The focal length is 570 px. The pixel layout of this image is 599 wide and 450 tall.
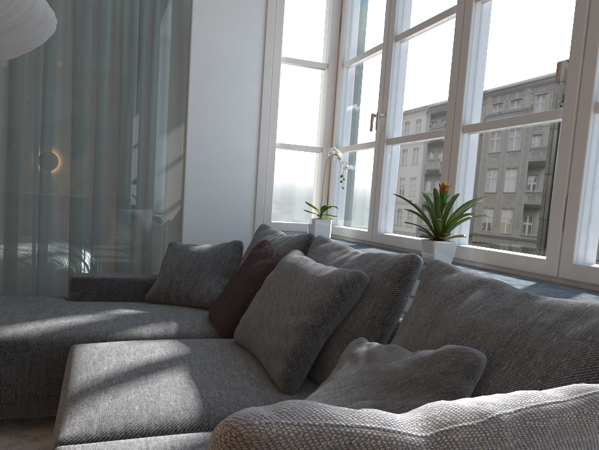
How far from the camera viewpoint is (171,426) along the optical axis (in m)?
1.47

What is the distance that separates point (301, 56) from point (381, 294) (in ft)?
99.8

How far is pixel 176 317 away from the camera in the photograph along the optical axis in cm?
267

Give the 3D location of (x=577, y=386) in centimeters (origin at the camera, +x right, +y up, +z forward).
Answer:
(31, -18, 62)

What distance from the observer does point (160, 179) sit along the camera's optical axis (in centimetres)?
347

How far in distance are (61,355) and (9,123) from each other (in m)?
1.55

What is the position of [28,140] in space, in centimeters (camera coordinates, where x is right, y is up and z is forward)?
(-150, 46, 322)

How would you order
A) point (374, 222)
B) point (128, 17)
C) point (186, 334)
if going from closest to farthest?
point (186, 334) < point (374, 222) < point (128, 17)

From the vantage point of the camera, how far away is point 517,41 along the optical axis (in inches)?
974

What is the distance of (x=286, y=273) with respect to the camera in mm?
2111

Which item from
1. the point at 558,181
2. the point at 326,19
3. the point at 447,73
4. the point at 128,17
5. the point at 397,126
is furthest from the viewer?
the point at 326,19

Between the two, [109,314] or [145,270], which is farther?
[145,270]

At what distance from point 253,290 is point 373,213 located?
3.38 ft

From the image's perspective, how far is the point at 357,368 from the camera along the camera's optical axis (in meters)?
1.32

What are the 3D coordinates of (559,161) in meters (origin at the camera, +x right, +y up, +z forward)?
(0.86, 0.21, 1.91)

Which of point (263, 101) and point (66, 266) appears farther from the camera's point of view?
point (263, 101)

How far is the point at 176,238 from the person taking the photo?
3.51 m

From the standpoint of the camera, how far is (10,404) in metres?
2.20

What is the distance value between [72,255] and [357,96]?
33950 mm

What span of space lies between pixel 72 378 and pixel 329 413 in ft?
5.08

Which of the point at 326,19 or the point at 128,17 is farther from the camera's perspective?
the point at 326,19

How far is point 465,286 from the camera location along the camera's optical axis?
1385mm

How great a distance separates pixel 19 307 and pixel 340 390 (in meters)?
1.97
